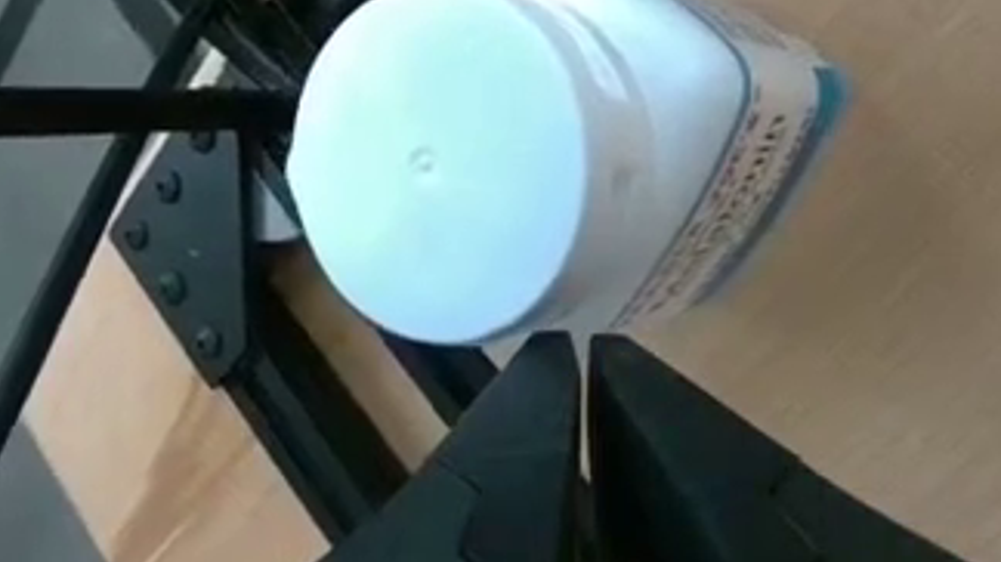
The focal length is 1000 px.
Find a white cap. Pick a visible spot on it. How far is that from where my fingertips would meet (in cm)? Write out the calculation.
Where the fingertips would meet: pixel (583, 375), depth ≈ 11.0 cm
White cap: pixel (458, 146), depth ≈ 10.1 cm
Ahead = object depth − fingertip depth = 10.1 − 11.0 = -0.9 cm
Right of the fingertips ≈ -1.3 cm
Down from the fingertips ≈ -2.4 cm
Distance = √(ahead² + right² + down²) = √((-0.9)² + (-1.3)² + (-2.4)²) = 2.9 cm
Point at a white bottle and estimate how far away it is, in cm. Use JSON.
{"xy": [566, 125], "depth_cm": 9.6}
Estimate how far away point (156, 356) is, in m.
0.322
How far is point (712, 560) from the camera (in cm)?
6.3
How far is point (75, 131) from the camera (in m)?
0.181
